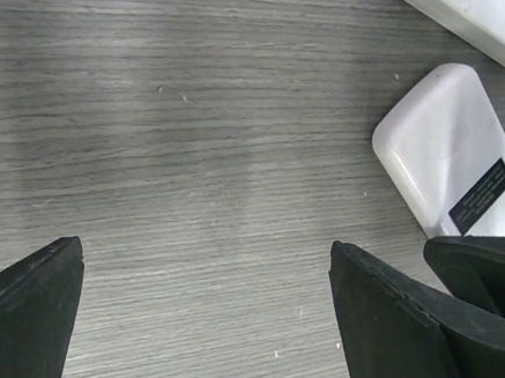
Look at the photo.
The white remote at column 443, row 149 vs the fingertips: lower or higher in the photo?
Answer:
higher
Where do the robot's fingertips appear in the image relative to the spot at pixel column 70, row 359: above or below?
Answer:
above
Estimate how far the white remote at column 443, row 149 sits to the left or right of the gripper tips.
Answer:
right by 0.102 m
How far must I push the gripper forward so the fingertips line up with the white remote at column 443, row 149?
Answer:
0.068 m
